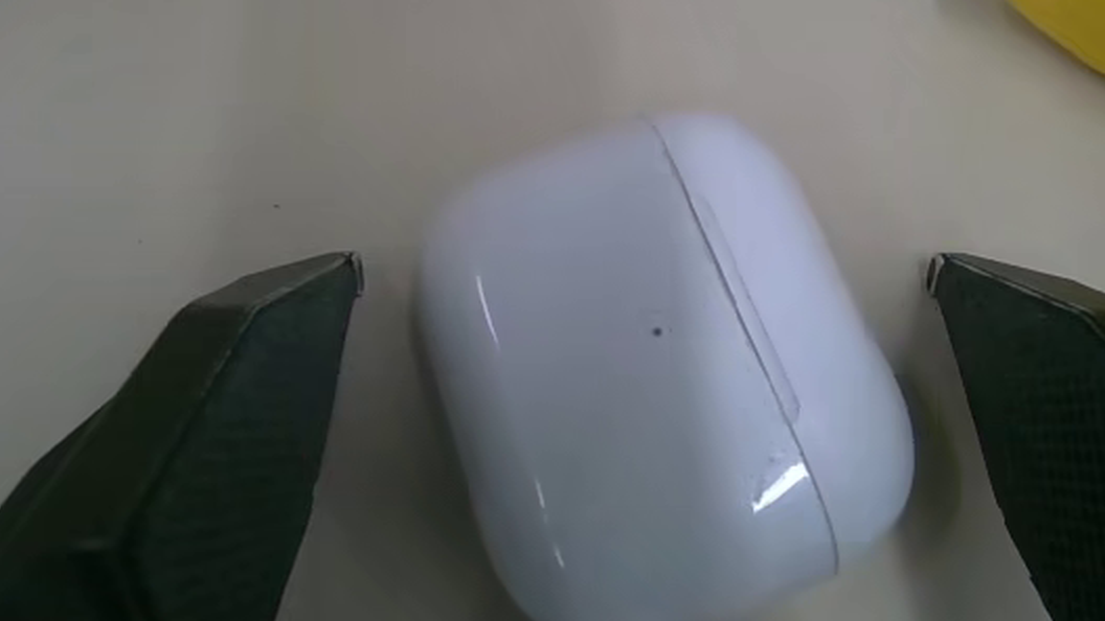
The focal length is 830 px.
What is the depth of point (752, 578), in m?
0.08
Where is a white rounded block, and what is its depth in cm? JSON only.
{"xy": [674, 404], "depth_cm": 7.9}
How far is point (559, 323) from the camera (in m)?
0.08
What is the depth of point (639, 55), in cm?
12.2
